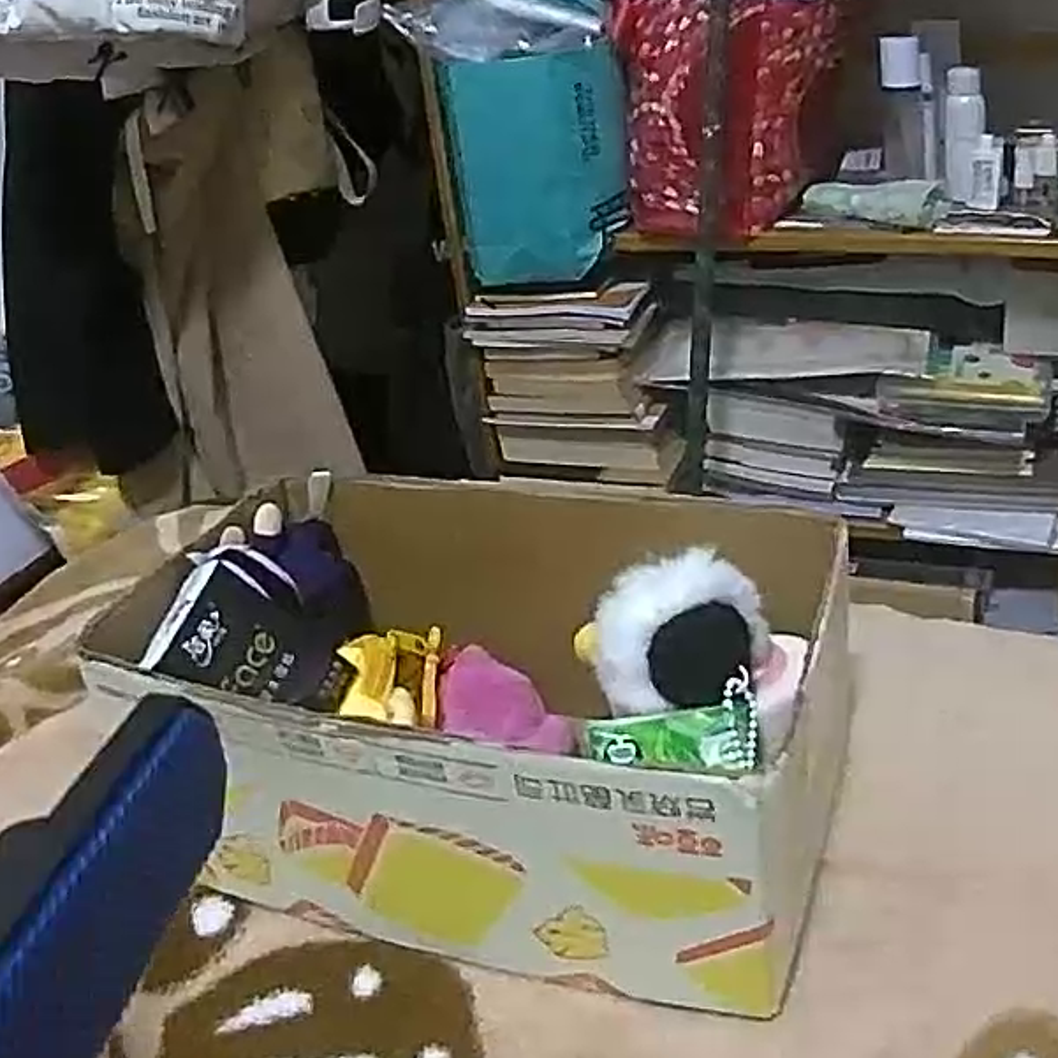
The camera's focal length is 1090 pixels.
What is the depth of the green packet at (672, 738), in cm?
34.4
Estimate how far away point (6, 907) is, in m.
0.07
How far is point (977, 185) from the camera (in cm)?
106.3
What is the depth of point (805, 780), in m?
0.32
